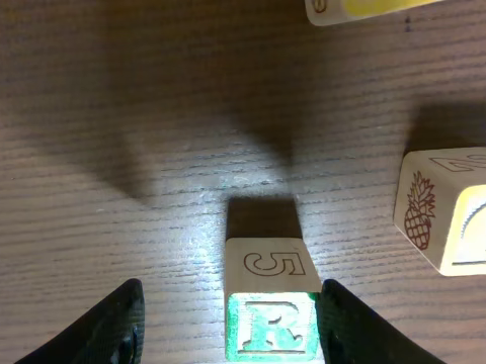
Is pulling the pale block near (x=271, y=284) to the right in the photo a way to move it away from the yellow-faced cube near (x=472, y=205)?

No.

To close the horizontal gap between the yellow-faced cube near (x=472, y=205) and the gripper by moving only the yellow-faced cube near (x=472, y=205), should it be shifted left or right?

Left.

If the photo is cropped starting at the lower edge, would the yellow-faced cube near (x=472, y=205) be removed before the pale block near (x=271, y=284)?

No.

